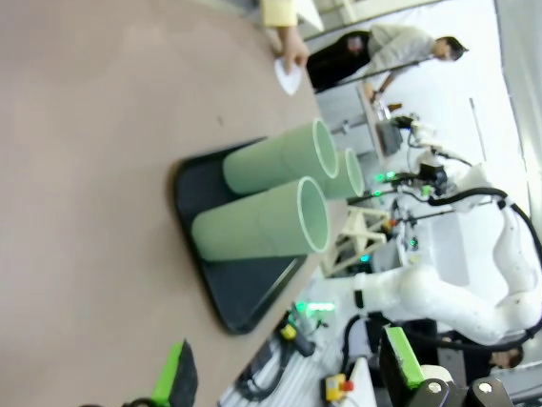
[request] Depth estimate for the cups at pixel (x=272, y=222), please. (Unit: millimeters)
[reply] 373 mm
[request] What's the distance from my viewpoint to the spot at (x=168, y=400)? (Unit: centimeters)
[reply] 9.1 cm
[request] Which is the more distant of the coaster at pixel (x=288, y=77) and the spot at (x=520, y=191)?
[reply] the spot at (x=520, y=191)
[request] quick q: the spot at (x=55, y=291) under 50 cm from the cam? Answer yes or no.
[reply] yes
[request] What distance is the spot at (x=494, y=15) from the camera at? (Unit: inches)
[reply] 89.7 in
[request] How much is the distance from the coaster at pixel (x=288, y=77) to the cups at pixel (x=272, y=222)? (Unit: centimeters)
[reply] 62.1 cm
